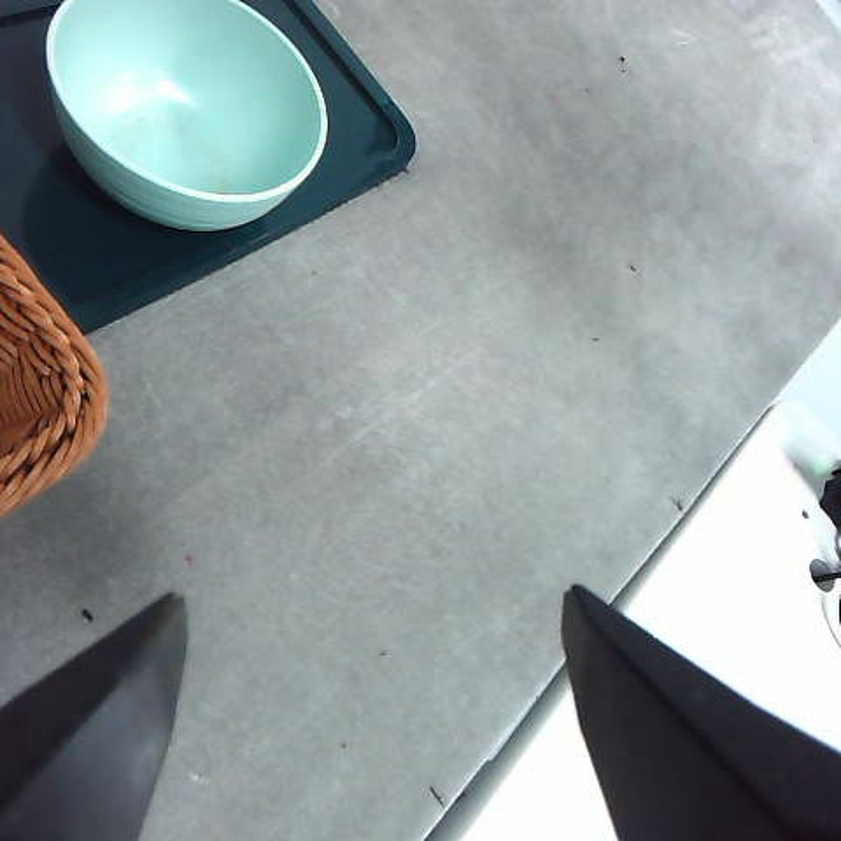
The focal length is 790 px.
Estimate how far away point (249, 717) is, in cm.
31.0
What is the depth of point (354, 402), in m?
0.39
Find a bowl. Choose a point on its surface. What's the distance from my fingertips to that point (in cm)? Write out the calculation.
Where the fingertips would meet: pixel (384, 612), depth ≈ 12.3 cm
Bowl: pixel (191, 109), depth ≈ 40.2 cm
Ahead = object depth - fingertip depth = 40.2 - 12.3 = 27.9 cm
Right of the fingertips ≈ -9.5 cm
Down from the fingertips ≈ -18.7 cm
Distance = √(ahead² + right² + down²) = √(27.9² + (-9.5)² + (-18.7)²) = 34.9 cm
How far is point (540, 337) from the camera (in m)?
0.46
